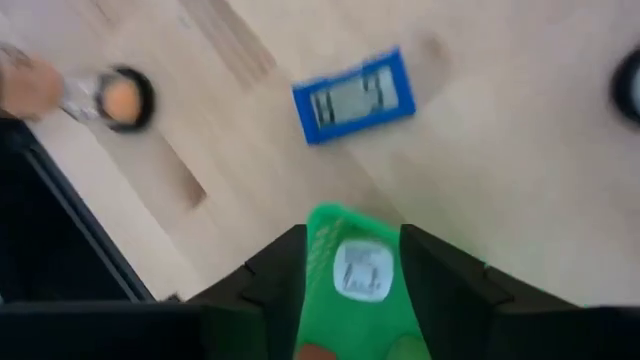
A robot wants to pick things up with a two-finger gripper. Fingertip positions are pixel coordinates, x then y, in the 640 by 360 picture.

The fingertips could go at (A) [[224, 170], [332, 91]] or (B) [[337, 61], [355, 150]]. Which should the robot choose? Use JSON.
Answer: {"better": "B", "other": "finger_hits_object"}

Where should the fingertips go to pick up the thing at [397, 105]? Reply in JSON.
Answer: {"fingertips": [[294, 120], [423, 83]]}

